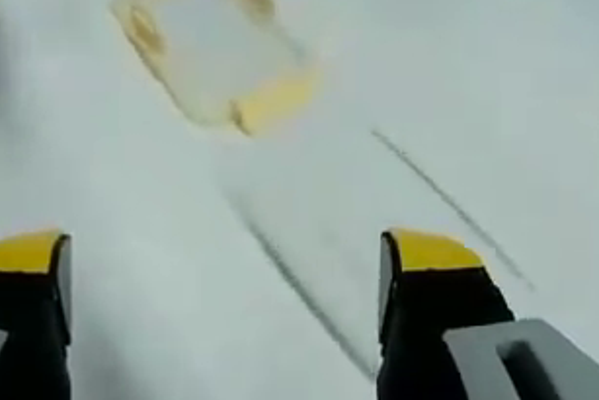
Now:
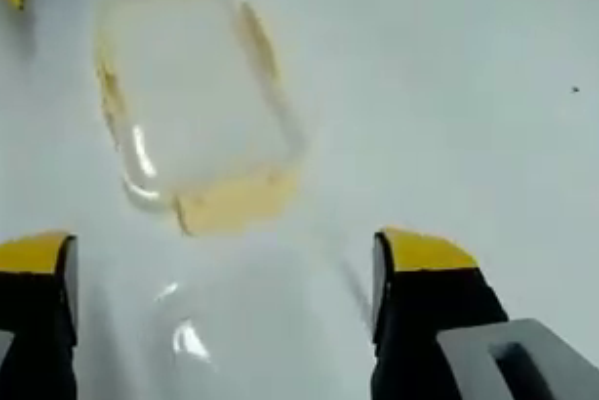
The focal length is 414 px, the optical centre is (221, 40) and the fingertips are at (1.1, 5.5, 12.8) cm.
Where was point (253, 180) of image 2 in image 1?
[284, 85]
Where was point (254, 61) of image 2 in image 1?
[255, 10]
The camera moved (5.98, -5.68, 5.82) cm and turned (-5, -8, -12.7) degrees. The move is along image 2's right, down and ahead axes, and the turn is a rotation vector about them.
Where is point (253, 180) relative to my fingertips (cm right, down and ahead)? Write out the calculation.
Same point in image 1: (284, 85)
Lens distortion: small
Corrected for the turn = (284, 85) rotated by (5, 8, 12.7) degrees = (336, 69)
Disparity in y = 69 - 180 = -111 px
Pixels from centre = 69 - 40 = 29 px
Depth = (focal length · move down - pixels from centre · move ahead) / disparity = (414 · (-5.68) - 29 · 5.82) / (-111) = (-2351.52 - 168.78) / (-111) = -2520.3 / (-111) = 22.7 cm
Right of the camera ≈ 1.8 cm
Down from the camera ≈ 8.0 cm
From the fingertips = (right, down, depth) - fingertips = (1.8, 8.0, 22.7) - (1.1, 5.5, 12.8) = (0.7, 2.5, 9.9) cm
Between the fingers? no
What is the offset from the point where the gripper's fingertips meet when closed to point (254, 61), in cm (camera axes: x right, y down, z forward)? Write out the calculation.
Same point in image 1: (255, 10)
Lens distortion: small
Corrected for the turn = (255, 10) rotated by (5, 8, 12.7) degrees = (325, -12)
Disparity in y = -12 - 61 = -73 px
Pixels from centre = -12 - 40 = -52 px
Depth = (focal length · move down - pixels from centre · move ahead) / disparity = (414 · (-5.68) - (-52) · 5.82) / (-73) = (-2351.52 - (-302.64)) / (-73) = -2048.88 / (-73) = 28.1 cm
Right of the camera = (x - centre x) · depth / focal length = (254 - 221) · 28.1 / 414 = 2.2 cm
Down from the camera = (y - centre y) · depth / focal length = (61 - 40) · 28.1 / 414 = 1.4 cm
From the fingertips = (right, down, depth) - fingertips = (2.2, 1.4, 28.1) - (1.1, 5.5, 12.8) = (1.1, -4.1, 15.3) cm
Between the fingers? no
